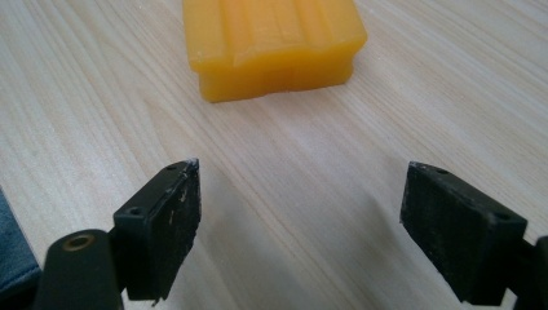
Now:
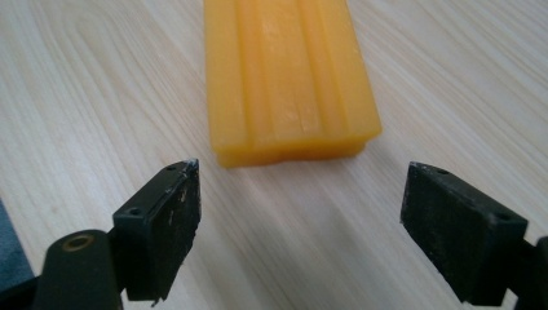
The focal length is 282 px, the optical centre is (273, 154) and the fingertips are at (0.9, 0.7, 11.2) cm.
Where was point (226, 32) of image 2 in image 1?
out of view
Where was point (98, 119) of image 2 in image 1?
[80, 67]
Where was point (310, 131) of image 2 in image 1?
[291, 38]
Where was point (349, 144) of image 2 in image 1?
[335, 57]
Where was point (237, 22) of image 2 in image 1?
out of view
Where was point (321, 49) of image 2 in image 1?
out of view
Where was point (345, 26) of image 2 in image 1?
out of view
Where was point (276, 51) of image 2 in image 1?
out of view
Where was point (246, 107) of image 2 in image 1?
[222, 12]
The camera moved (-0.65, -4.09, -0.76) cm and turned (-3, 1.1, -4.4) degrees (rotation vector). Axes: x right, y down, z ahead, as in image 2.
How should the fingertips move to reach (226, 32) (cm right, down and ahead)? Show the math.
Same point in image 1: out of view, so can't triangulate
Estimated depth ~ 13.3 cm
Right of the camera = (x - centre x) * depth / focal length = (226 - 273) * 13.3 / 282 = -2.2 cm
Down from the camera = (y - centre y) * depth / focal length = (32 - 154) * 13.3 / 282 = -5.8 cm
From the fingertips = (right, down, depth) - fingertips = (-2.2, -5.8, 13.3) - (0.9, 0.7, 11.2) = (-3.1, -6.5, 2.1) cm
Would the fingertips close on that exact spot? no
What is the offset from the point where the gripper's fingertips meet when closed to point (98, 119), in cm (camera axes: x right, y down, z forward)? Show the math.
Same point in image 1: (80, 67)
Lens distortion: small
With the camera's turn undone = (80, 67) rotated by (3, -1.1, 4.4) degrees = (76, 34)
Parallax in y = 34 - 119 = -85 px
Pixels from centre = 34 - 154 = -120 px
Depth = (focal length * move down - pixels from centre * move ahead) / parallax = (282 * (-4.09) - (-120) * (-0.76)) / (-85) = (-1153.38 - 91.2) / (-85) = -1244.58 / (-85) = 14.6 cm
Right of the camera = (x - centre x) * depth / focal length = (98 - 273) * 14.6 / 282 = -9.1 cm
Down from the camera = (y - centre y) * depth / focal length = (119 - 154) * 14.6 / 282 = -1.8 cm
From the fingertips = (right, down, depth) - fingertips = (-9.1, -1.8, 14.6) - (0.9, 0.7, 11.2) = (-10.0, -2.5, 3.4) cm
Would the fingertips close on that exact spot? no
